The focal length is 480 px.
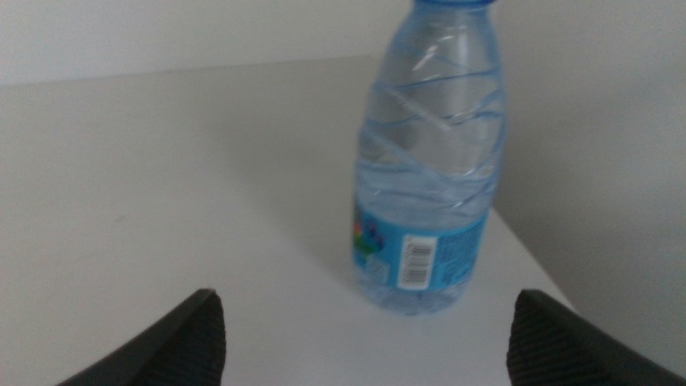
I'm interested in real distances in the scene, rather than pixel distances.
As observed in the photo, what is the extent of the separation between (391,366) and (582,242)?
0.318 m

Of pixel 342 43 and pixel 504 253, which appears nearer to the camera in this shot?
pixel 504 253

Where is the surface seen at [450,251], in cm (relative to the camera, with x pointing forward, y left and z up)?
(22.0, -4.9, -2.7)

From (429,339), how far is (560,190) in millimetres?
311

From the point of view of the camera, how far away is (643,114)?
0.392m

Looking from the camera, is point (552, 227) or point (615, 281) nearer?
point (615, 281)

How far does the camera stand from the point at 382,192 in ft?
0.697

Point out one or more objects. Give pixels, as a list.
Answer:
- clear bottle [429,173]

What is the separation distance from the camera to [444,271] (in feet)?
0.746

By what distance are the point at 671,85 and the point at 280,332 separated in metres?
0.344

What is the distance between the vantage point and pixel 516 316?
114 millimetres

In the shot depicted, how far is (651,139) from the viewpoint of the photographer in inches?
15.37

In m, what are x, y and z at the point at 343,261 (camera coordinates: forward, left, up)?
(0.282, 0.000, -0.040)

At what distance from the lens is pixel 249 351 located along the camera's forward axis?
232mm

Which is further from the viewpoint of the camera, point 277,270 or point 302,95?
point 302,95

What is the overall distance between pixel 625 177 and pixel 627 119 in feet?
0.160

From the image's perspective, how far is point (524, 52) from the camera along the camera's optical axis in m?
0.511

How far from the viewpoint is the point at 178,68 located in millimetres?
474
